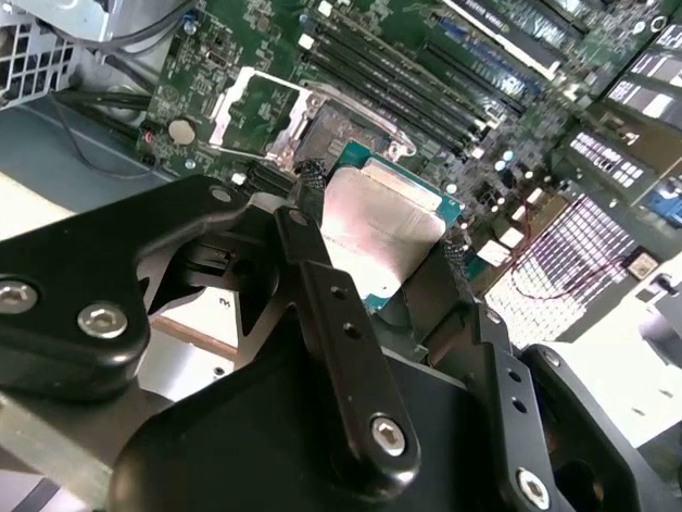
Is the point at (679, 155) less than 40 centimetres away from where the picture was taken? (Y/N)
Y

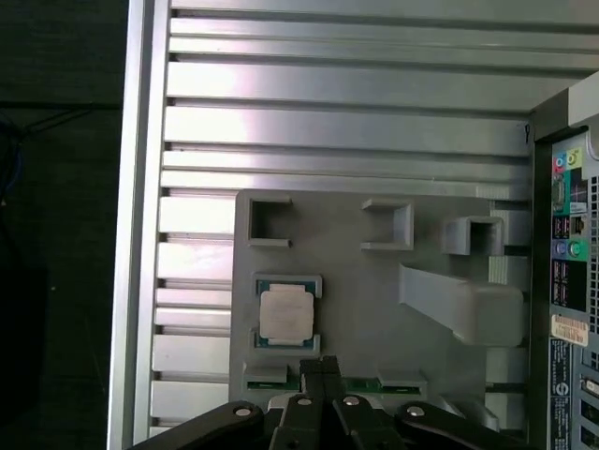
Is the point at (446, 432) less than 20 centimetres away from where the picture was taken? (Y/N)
Y

